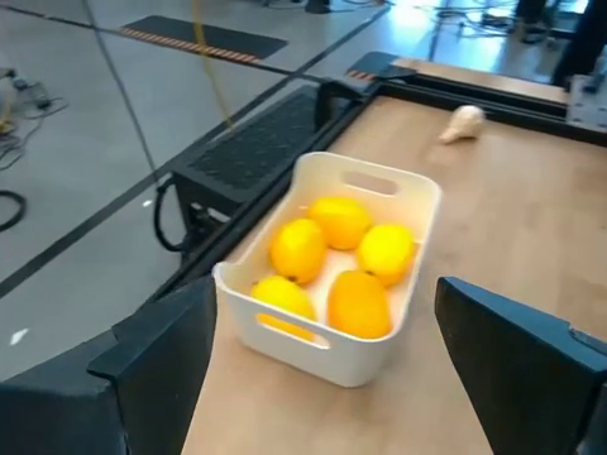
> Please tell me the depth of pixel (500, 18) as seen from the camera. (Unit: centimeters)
362cm
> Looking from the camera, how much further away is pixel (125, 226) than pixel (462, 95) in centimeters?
100cm
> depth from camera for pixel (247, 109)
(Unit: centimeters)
242cm
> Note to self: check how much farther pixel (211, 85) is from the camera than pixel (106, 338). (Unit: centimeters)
257cm
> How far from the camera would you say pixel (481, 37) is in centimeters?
335cm
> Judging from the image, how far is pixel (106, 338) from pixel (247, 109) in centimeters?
247cm
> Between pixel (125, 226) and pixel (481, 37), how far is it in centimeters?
314cm
